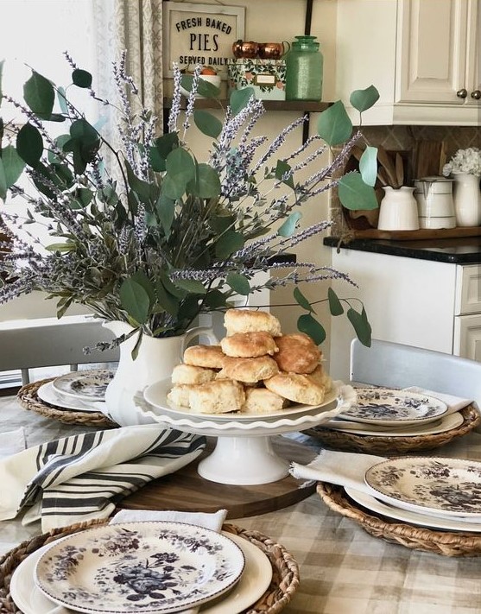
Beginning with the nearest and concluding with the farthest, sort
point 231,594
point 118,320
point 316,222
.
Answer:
point 231,594, point 118,320, point 316,222

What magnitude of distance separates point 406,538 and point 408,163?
9.44ft

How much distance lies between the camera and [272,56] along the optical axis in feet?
10.8

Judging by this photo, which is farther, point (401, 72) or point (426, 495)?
point (401, 72)

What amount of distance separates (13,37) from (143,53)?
0.45 metres

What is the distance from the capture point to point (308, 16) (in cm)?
347

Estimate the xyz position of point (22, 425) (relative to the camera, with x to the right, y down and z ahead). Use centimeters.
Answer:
(-39, 21, 161)

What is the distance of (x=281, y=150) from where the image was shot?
3527mm

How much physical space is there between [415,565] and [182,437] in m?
0.44

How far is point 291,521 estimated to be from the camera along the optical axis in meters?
1.17

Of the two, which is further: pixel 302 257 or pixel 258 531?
pixel 302 257

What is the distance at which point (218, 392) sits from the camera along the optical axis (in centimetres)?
119

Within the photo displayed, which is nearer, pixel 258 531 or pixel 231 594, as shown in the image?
pixel 231 594

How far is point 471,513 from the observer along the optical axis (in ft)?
3.50

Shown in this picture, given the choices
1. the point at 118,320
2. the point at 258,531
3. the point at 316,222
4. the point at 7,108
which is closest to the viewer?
the point at 258,531

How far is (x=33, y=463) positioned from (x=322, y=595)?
18.9 inches

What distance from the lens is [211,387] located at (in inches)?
47.1

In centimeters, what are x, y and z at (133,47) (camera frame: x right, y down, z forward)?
(-36, -88, 304)

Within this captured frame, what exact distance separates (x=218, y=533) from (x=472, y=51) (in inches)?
114

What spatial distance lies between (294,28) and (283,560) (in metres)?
2.88

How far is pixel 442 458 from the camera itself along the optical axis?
1.28 m

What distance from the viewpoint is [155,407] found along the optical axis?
1264 millimetres

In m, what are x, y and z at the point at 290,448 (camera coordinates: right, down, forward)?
(0.08, 0.22, 1.42)
